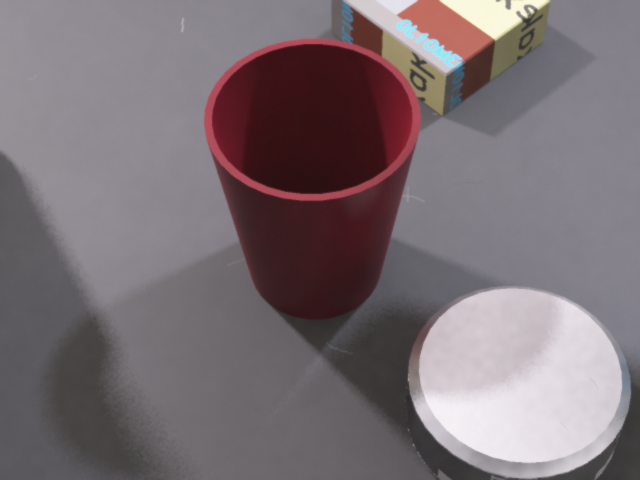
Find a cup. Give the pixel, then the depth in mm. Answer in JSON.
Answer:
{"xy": [313, 146], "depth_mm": 565}

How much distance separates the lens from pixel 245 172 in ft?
1.808

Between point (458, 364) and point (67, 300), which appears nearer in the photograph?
point (458, 364)

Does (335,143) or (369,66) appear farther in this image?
(335,143)

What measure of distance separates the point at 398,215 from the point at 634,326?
0.375 ft

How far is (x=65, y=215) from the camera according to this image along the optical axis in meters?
0.599

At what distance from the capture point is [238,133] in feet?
1.757

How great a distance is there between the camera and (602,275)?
576 mm

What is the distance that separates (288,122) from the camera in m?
0.553

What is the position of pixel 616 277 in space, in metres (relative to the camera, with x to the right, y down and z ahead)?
(0.128, 0.016, 0.575)

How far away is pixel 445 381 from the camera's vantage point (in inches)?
19.87

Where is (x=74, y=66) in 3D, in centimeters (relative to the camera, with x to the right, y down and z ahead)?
(-12.1, -8.5, 65.4)

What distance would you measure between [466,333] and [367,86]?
0.106 m

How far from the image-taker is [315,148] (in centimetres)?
56.5

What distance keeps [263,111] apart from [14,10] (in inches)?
7.90

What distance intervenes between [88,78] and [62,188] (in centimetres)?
6.9

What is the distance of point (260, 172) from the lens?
0.561 metres

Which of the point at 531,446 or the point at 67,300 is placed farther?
the point at 67,300
